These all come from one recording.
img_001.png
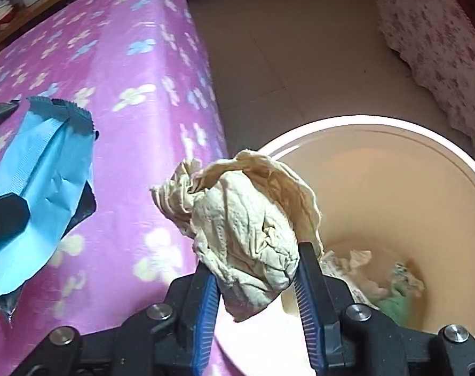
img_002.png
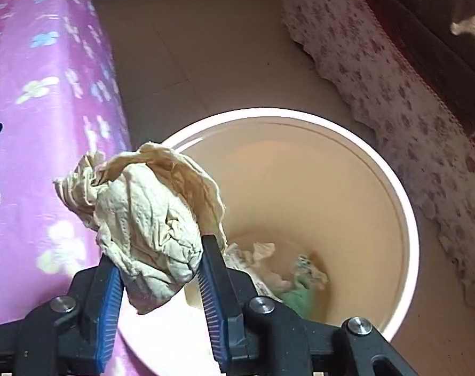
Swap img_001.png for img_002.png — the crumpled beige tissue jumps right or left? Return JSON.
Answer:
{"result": "left"}
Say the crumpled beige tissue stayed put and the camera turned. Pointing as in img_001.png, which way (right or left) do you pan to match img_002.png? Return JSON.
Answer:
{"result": "right"}
